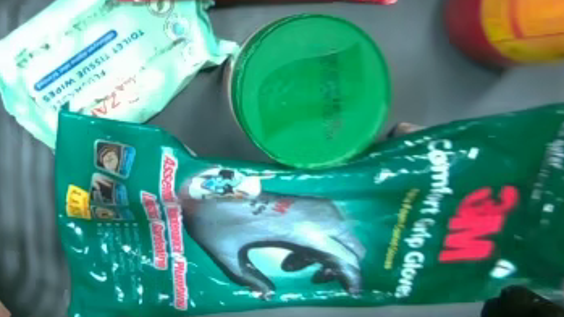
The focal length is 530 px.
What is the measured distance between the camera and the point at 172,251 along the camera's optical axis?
0.276m

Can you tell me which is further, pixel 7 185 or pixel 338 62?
pixel 7 185

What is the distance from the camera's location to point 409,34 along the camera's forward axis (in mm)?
304

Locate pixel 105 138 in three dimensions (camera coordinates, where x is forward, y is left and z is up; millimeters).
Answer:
(231, 80, 9)

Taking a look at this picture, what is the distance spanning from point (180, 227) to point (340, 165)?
0.088 m

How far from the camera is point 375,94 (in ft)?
0.727

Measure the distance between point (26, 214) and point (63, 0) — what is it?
124 mm

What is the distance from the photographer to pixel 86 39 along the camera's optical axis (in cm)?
25.0

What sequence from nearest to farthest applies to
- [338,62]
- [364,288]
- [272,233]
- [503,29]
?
[338,62]
[503,29]
[272,233]
[364,288]

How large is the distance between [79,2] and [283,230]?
6.00 inches

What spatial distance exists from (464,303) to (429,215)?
8.0 cm

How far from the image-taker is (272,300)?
301mm

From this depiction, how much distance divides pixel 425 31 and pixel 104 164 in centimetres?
19.4

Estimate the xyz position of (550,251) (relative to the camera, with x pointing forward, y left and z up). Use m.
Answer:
(0.309, -0.150, -0.052)

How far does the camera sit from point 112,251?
27.1 cm

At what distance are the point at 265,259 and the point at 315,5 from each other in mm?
142

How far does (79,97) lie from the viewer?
255mm

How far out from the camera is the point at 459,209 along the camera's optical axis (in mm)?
273

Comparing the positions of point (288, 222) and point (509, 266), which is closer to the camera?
point (288, 222)

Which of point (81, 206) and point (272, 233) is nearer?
point (81, 206)

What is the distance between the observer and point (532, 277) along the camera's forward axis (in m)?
0.318

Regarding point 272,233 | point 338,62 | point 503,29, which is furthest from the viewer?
point 272,233

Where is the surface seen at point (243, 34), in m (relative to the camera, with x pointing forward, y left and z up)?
(0.290, 0.022, 0.069)
